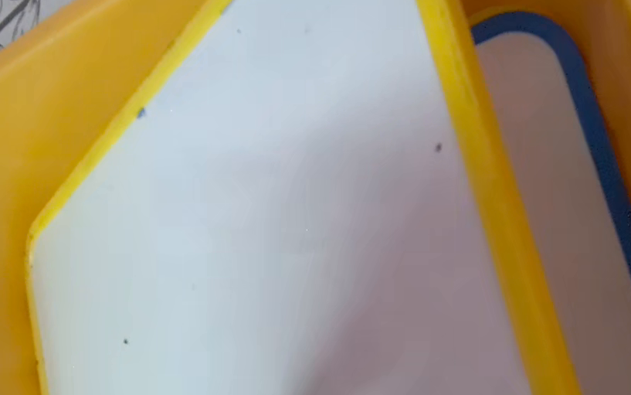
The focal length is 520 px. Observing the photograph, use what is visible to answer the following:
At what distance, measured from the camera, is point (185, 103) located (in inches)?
6.20

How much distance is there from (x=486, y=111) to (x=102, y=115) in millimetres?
141

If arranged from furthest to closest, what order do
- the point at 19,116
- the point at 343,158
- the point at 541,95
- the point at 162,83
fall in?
the point at 19,116 > the point at 162,83 > the point at 541,95 > the point at 343,158

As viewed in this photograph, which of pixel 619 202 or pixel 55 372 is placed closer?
pixel 619 202

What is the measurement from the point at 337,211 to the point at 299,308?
2.3 cm

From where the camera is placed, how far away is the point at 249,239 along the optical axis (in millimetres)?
132

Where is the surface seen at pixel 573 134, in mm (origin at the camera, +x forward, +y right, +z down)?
(128, 68, -16)

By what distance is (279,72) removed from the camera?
0.128m

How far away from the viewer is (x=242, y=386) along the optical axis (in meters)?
0.132

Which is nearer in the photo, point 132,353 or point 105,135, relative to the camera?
point 132,353

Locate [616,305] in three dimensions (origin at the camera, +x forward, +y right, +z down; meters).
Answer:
(0.116, 0.075, 0.025)

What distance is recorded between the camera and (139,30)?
168 mm

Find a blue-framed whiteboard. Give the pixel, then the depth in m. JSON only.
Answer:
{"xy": [548, 193], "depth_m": 0.129}

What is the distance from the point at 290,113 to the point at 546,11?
0.076 m

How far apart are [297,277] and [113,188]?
0.089 metres

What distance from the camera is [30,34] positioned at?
179 millimetres

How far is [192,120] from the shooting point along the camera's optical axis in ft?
0.505

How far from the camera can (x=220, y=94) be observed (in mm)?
145
